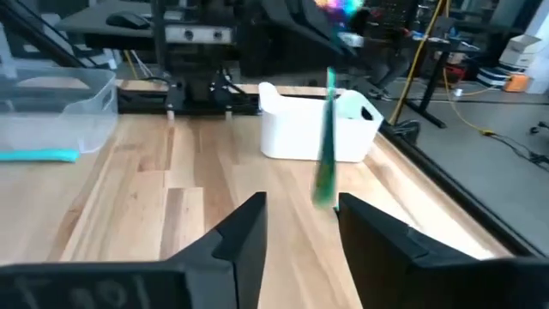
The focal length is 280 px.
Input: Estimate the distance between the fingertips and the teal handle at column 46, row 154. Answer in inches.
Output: 16.2 in
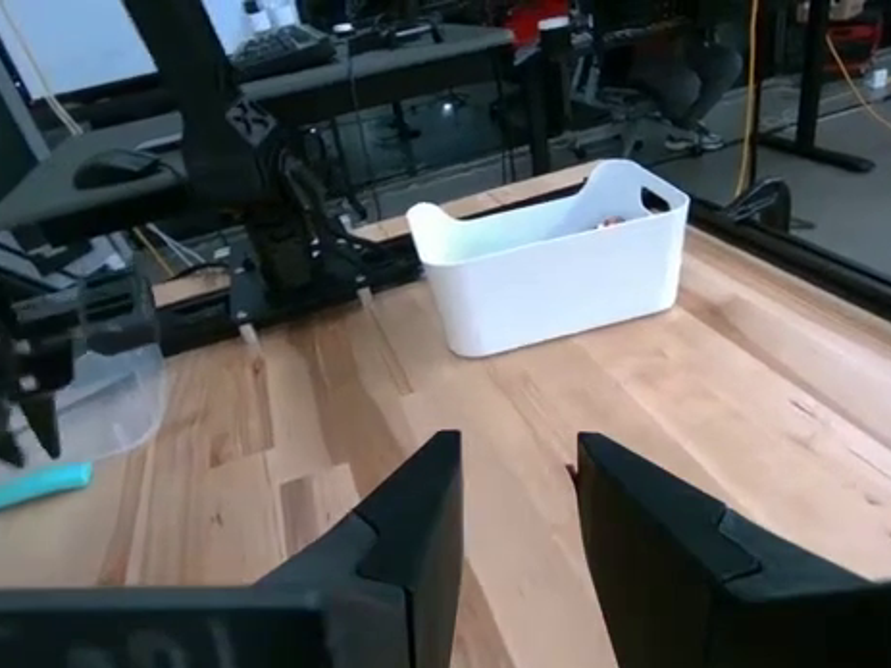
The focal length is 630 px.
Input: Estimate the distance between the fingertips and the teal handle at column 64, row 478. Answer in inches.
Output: 16.1 in
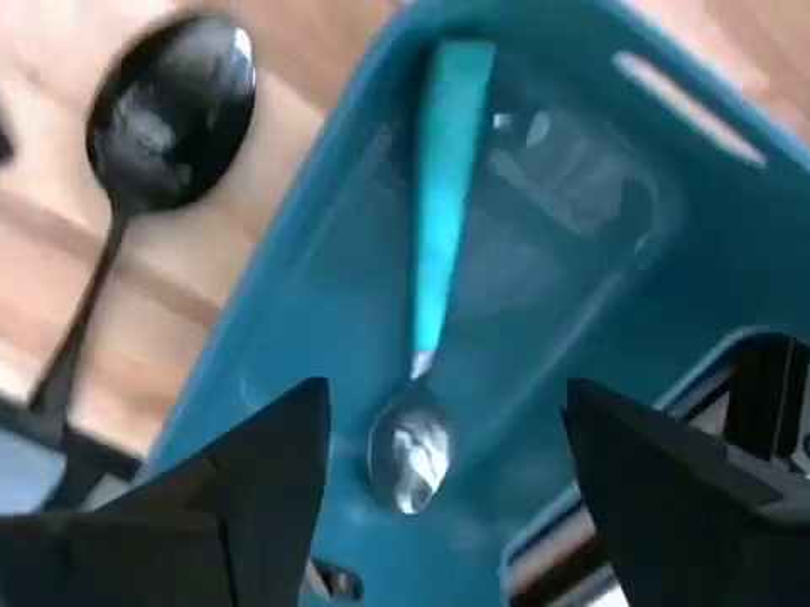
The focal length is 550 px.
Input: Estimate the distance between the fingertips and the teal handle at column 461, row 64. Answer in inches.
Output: 3.9 in
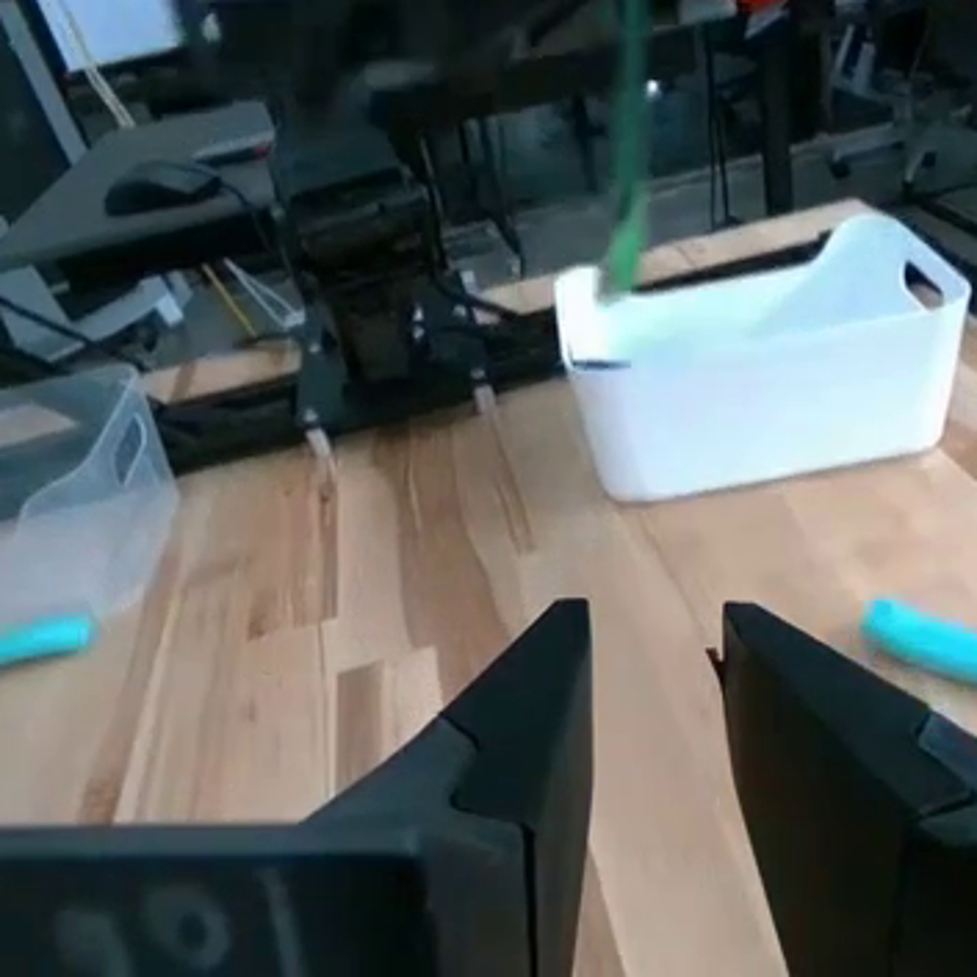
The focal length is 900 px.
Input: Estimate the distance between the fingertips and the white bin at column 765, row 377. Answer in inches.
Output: 12.8 in
